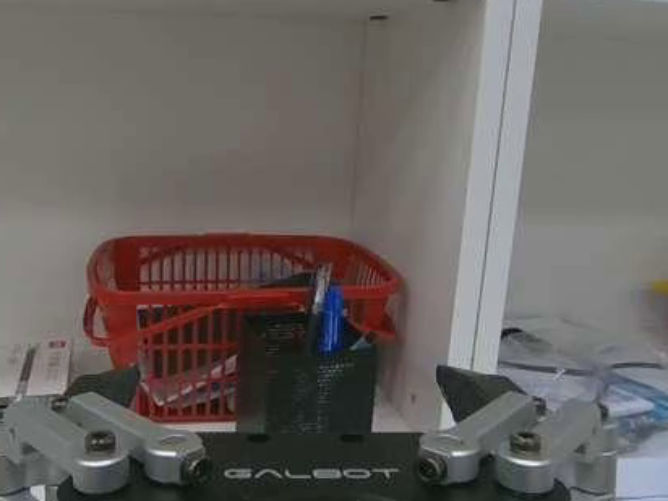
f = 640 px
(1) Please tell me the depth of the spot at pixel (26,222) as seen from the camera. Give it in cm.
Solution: 58.0 centimeters.
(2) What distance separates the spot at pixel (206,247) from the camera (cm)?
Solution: 62.2 centimeters.
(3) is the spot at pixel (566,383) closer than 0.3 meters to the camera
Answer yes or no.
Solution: No.
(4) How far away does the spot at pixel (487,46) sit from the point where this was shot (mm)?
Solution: 409 millimeters.
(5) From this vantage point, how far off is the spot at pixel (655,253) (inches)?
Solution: 30.7 inches.
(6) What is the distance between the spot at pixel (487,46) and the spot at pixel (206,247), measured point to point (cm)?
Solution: 33.2 centimeters.
